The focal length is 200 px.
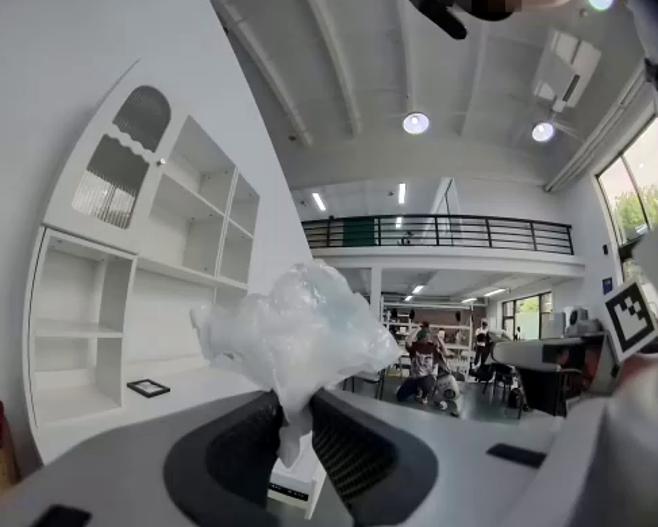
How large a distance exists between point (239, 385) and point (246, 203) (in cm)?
111.4

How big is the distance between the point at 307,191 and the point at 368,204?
2120 mm

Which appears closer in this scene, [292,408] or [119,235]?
[292,408]

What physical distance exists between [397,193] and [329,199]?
2.237 metres

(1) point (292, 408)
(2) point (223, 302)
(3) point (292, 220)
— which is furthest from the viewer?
(3) point (292, 220)

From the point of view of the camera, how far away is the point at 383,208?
708.1 centimetres

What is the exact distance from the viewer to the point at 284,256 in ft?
7.119

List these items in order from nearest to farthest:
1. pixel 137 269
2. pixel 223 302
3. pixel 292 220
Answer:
pixel 137 269 < pixel 223 302 < pixel 292 220

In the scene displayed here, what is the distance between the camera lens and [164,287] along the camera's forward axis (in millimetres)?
787

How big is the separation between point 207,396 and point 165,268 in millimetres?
559

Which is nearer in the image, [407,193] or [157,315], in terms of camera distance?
[157,315]

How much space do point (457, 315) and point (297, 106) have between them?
20.782ft

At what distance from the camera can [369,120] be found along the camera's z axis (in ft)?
16.653

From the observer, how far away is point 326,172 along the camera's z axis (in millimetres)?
5655

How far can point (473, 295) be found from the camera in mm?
5875

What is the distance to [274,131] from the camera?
188.16 inches

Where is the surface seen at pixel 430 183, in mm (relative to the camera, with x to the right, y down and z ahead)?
(2992, -2373, 5731)

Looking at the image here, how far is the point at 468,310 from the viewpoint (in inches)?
173.70

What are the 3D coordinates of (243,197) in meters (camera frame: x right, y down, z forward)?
(-0.556, -0.454, 1.272)

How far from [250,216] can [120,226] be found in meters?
0.859

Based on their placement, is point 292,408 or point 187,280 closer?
point 292,408

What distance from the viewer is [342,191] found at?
648.1 cm

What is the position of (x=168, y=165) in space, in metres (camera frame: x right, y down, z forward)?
(-0.769, -0.520, 0.783)
